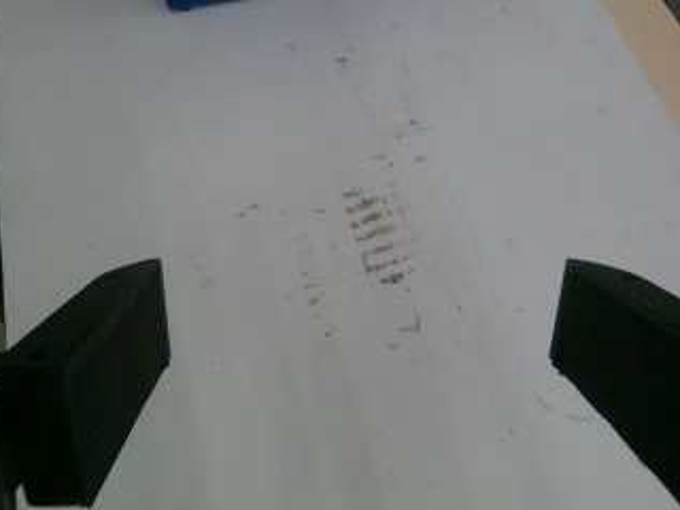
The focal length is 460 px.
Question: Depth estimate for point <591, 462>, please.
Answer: It's about 28 cm away.

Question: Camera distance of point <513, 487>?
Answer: Depth: 27 cm.

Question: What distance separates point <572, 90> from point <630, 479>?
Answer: Around 28 cm.

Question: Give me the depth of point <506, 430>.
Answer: Point <506, 430> sits about 28 cm away.

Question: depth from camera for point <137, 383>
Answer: About 8 cm from the camera.

